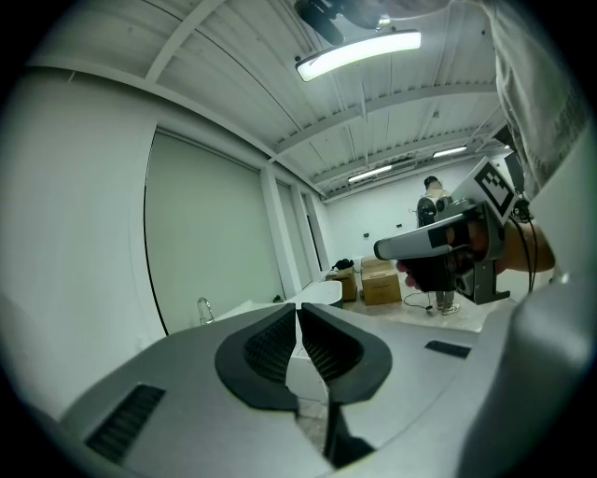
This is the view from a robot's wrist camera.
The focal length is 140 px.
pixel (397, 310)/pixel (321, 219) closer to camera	Pixel (397, 310)
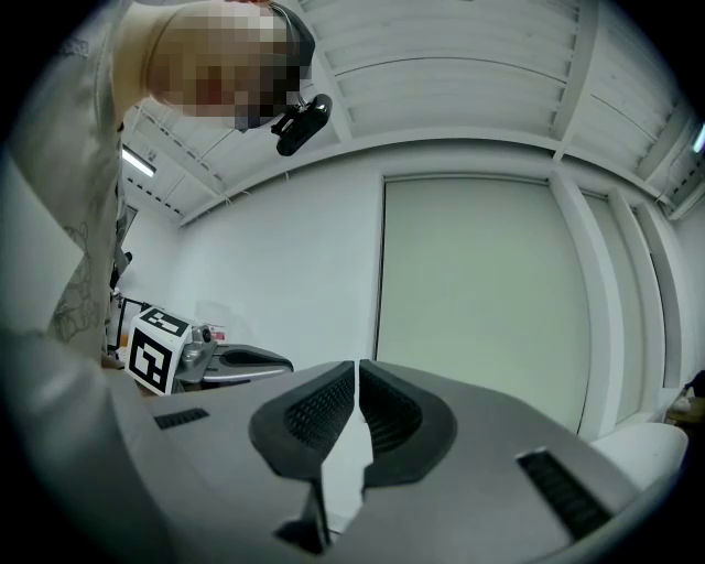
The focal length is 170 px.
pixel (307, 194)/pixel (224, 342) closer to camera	Pixel (224, 342)
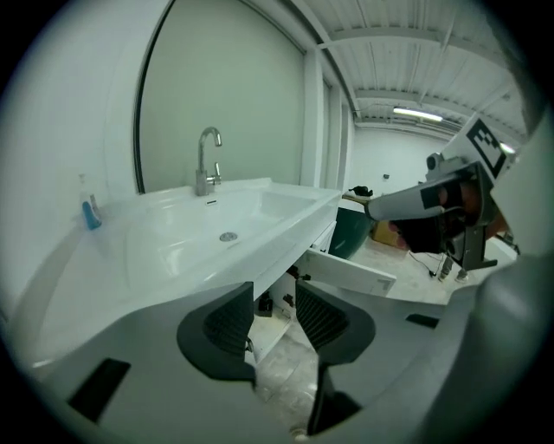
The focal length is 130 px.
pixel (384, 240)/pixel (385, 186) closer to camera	Pixel (384, 240)
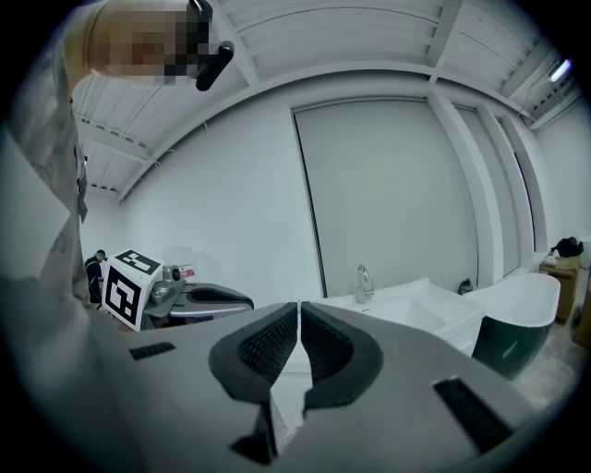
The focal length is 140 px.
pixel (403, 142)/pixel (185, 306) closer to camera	Pixel (185, 306)
